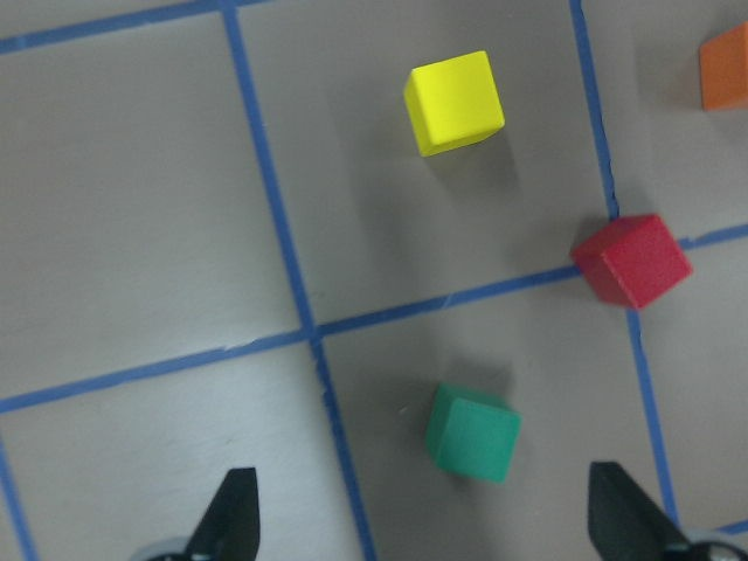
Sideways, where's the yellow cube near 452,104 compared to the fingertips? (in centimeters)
right: 3.4 cm

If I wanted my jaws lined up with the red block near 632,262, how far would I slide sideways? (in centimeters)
right: 15.6 cm

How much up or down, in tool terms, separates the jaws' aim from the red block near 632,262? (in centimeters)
up: 4.8 cm

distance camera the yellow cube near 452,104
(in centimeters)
34.3 cm

